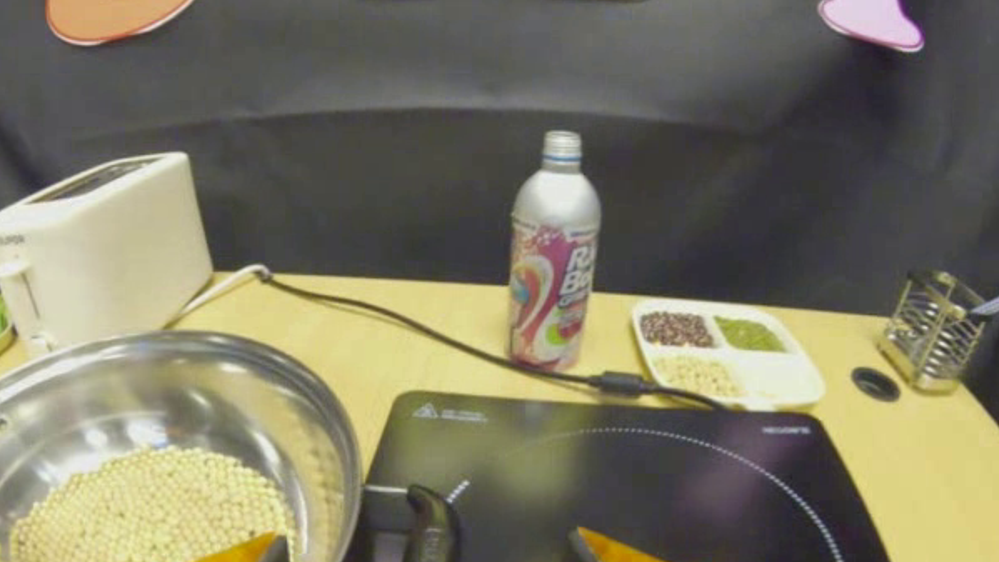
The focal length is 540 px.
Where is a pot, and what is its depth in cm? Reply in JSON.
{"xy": [117, 484], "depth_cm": 29.3}
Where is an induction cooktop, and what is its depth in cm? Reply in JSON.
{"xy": [621, 512], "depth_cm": 23.8}
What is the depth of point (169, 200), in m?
0.481
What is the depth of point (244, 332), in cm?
49.1
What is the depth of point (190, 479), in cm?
30.1
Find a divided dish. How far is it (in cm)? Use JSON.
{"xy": [724, 351], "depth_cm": 41.0}
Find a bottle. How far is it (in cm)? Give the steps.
Pixel: (552, 252)
Edges: (510, 246), (596, 254)
Size in the image = √((596 - 510)² + (254 - 246)²) = 86 px
Real size ≈ 6.4 cm
Distance = focal length · real size / size in the image = 540 · 6.4 / 86 = 40.2 cm
